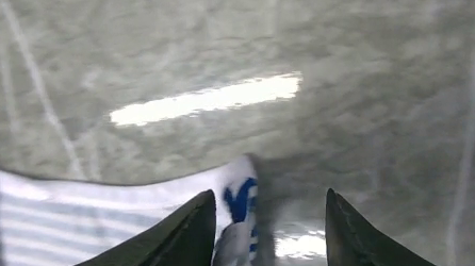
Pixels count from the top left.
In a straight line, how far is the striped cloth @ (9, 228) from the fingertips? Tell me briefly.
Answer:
The distance separating the striped cloth @ (9, 228) from the fingertips is 15 cm.
